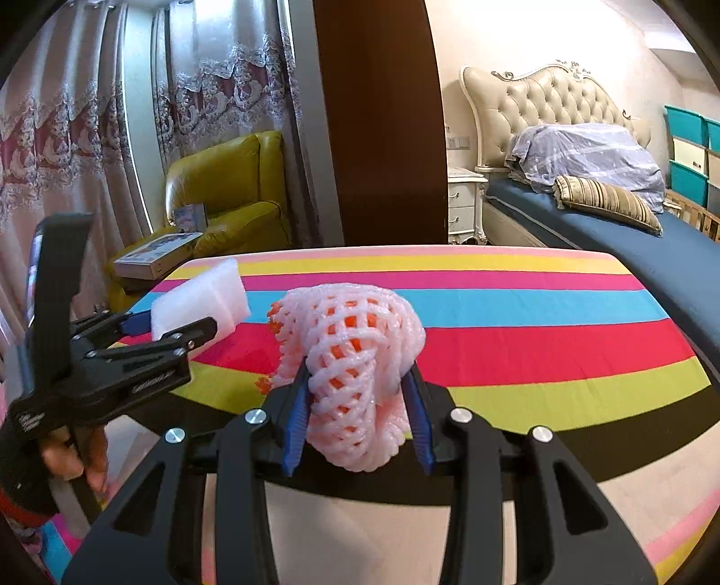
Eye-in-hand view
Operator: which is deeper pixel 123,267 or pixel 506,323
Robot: pixel 123,267
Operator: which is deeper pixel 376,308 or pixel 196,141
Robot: pixel 196,141
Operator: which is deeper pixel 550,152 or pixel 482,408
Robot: pixel 550,152
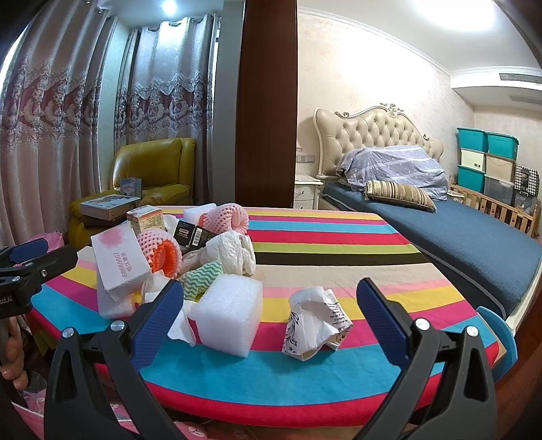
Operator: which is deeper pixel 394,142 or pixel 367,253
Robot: pixel 394,142
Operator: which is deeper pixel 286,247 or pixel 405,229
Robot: pixel 405,229
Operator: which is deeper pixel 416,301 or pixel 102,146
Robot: pixel 102,146
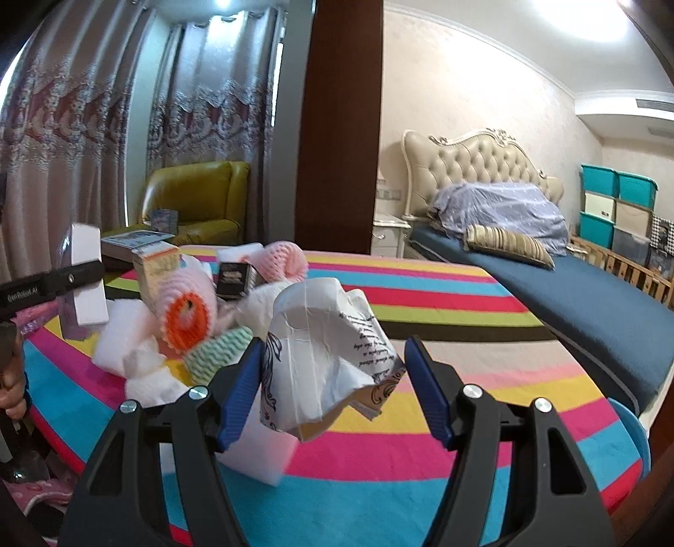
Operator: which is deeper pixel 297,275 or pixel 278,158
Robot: pixel 278,158
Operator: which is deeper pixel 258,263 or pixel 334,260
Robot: pixel 334,260
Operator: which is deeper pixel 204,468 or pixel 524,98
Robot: pixel 524,98
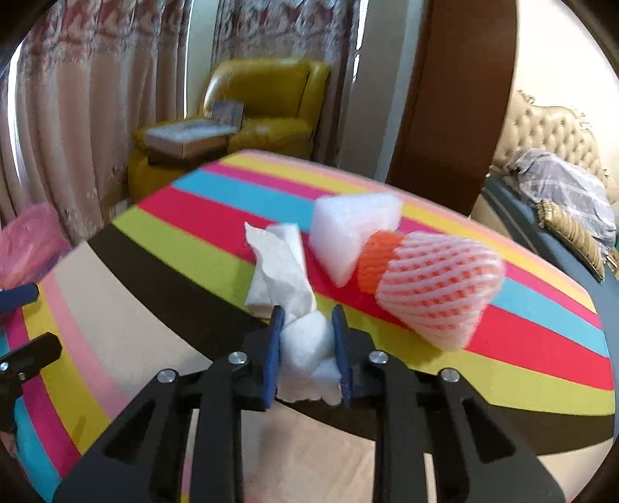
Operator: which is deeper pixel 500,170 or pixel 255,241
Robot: pixel 500,170
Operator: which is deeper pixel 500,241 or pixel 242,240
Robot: pixel 500,241
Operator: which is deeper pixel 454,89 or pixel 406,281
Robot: pixel 454,89
